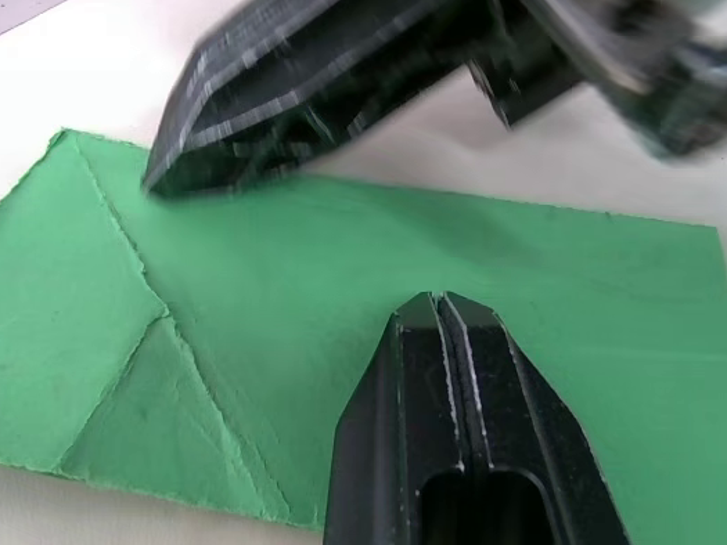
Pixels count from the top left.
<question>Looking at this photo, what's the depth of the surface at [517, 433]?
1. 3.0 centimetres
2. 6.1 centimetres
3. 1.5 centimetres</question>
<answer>2. 6.1 centimetres</answer>
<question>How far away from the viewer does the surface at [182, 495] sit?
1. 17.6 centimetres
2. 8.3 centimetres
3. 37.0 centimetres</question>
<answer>2. 8.3 centimetres</answer>
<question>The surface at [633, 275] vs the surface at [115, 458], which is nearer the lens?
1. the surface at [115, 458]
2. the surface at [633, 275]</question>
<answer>1. the surface at [115, 458]</answer>
